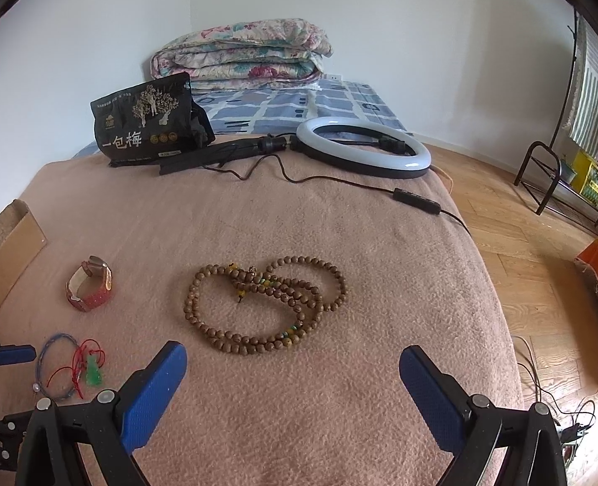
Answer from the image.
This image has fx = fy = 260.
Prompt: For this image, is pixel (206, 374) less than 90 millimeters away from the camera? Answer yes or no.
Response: No

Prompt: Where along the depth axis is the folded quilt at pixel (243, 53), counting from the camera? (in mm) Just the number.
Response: 803

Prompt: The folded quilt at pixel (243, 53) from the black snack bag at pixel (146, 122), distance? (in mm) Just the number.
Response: 716

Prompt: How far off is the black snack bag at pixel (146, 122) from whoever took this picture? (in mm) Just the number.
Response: 346

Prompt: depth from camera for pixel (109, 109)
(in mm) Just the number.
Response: 328

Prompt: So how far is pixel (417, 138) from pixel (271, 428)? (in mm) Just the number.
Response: 1707

